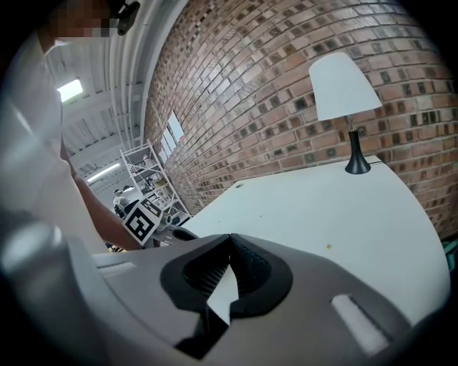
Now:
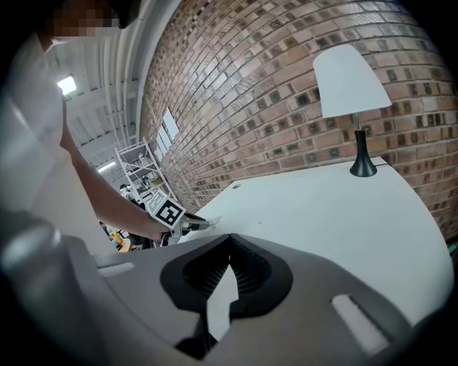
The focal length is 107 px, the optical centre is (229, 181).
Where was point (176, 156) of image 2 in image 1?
[180, 157]
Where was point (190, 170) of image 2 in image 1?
[194, 171]
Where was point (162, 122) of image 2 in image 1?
[166, 125]
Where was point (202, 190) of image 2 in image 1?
[206, 190]
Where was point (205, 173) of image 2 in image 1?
[208, 174]
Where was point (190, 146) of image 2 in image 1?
[195, 148]
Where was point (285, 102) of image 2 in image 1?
[284, 106]
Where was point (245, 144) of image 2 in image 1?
[247, 145]
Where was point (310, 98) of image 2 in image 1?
[308, 102]
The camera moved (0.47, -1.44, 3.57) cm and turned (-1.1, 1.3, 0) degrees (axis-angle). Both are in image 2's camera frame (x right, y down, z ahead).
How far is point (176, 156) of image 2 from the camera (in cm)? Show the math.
Same point in image 1: (180, 157)
Lens distortion: small
With the camera's turn undone = (180, 157) rotated by (1.1, -1.3, 0) degrees = (177, 155)
Shift in x = 177 - 176 = 1 px, too small to triangulate
Estimated depth: about 120.5 cm
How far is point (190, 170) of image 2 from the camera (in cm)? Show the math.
Same point in image 1: (194, 171)
Lens distortion: small
With the camera's turn undone = (194, 171) rotated by (1.1, -1.3, 0) degrees = (191, 169)
Shift in x = 191 - 190 = 1 px, too small to triangulate
Estimated depth: about 113.0 cm
